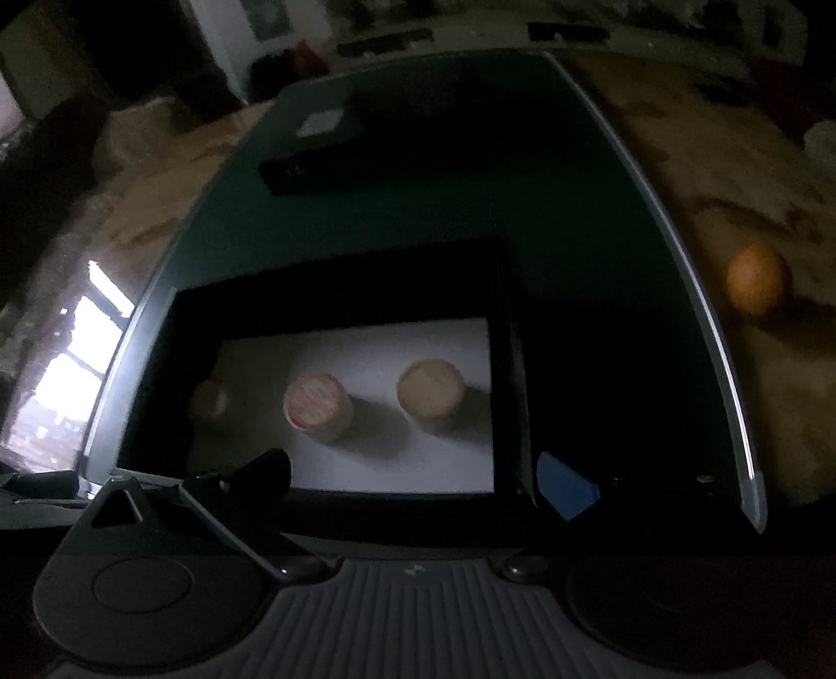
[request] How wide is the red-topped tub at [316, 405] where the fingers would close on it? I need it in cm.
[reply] 4.0 cm.
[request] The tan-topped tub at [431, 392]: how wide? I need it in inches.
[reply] 1.6 in.
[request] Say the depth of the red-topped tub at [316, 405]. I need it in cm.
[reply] 23.4 cm.
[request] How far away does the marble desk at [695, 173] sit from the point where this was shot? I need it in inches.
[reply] 13.6 in.
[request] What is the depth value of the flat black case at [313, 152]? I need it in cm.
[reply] 37.0 cm.
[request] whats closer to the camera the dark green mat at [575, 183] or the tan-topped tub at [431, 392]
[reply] The tan-topped tub.
